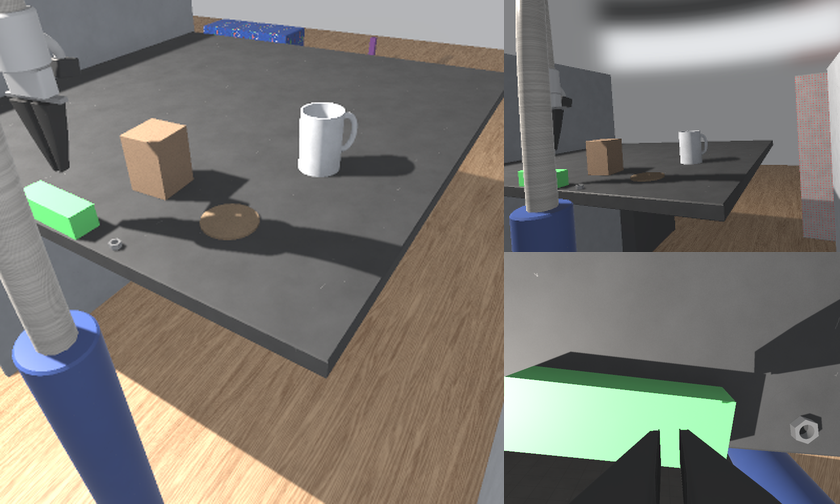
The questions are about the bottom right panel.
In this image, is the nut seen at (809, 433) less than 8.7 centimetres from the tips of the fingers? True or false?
False.

